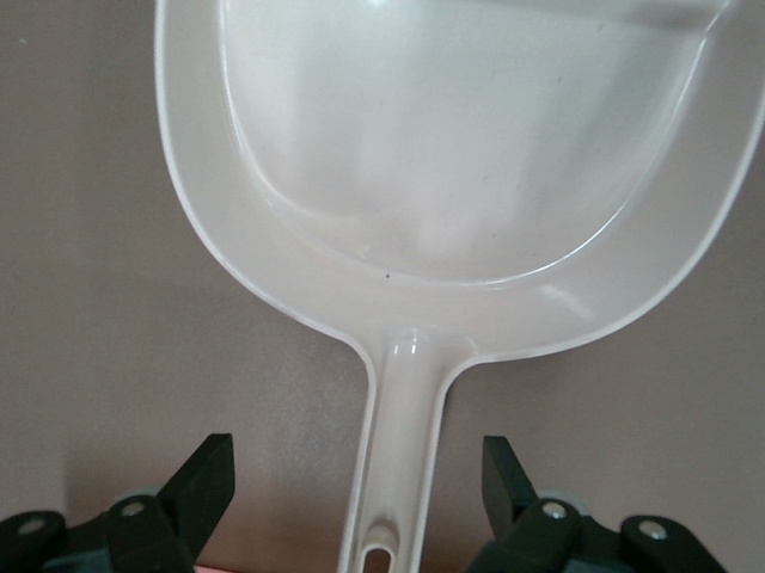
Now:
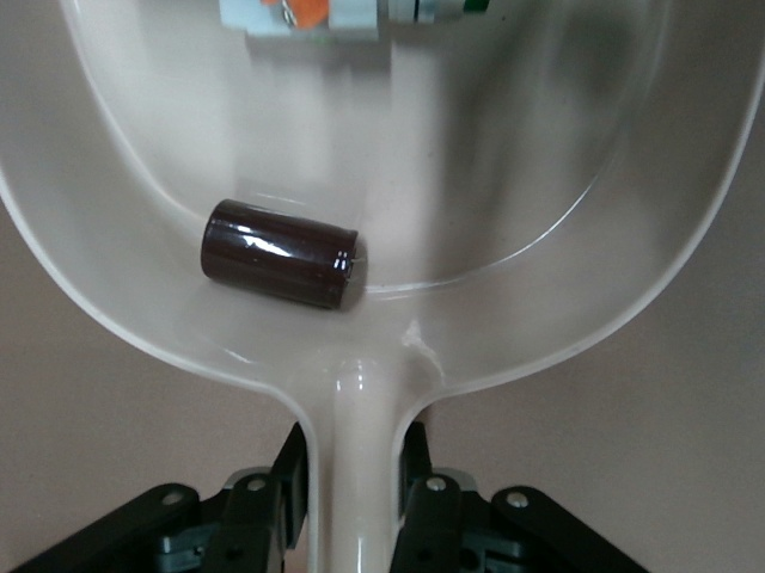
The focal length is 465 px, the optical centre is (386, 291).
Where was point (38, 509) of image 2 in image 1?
[103, 422]
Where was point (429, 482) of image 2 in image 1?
on the gripper
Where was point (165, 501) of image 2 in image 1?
on the gripper
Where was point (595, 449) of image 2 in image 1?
[586, 439]
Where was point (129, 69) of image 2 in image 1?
[259, 69]
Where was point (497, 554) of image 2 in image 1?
on the gripper
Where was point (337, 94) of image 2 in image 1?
[418, 112]
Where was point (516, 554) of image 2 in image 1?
on the gripper
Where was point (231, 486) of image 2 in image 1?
on the gripper
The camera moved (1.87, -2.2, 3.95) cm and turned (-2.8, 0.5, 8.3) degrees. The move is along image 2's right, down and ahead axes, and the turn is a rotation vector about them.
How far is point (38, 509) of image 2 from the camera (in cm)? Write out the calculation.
In image 1: (103, 422)
Lens distortion: small
With the camera's turn undone = (103, 422) rotated by (2.8, -0.5, -8.3) degrees = (122, 438)
Parallax in x = 122 − 38 = 84 px
Pixels from centre = 122 − 386 = -264 px
Depth = (focal length × move right − pixels from centre × move ahead) / parallax = (465 × 1.87 − (-264) × 3.95) / 84 = (869.55 − (-1042.8)) / 84 = 1912.35 / 84 = 22.8 cm
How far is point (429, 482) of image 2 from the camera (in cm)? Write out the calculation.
In image 1: it moves with the camera, so can't triangulate
Depth ≈ 11.8 cm
